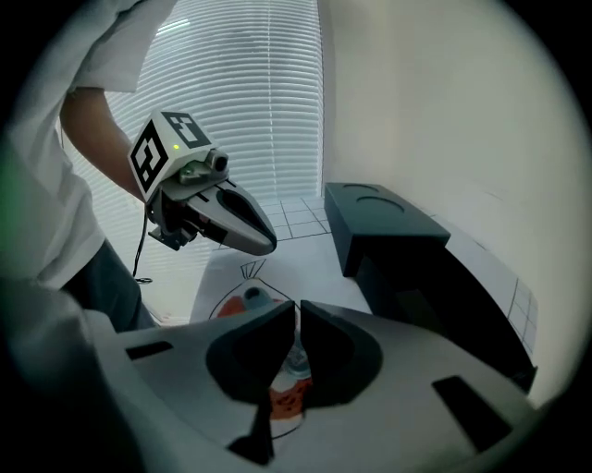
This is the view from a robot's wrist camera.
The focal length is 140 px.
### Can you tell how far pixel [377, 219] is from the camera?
Pixel [377, 219] sits about 169 millimetres away.

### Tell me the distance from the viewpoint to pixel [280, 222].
I'd say 311 millimetres.

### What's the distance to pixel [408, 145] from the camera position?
Its depth is about 362 millimetres.

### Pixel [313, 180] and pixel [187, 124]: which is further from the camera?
Pixel [313, 180] is farther.

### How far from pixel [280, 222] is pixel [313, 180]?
~236 millimetres

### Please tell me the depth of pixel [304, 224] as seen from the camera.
299 millimetres, roughly.

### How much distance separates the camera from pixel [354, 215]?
That's 180 millimetres.

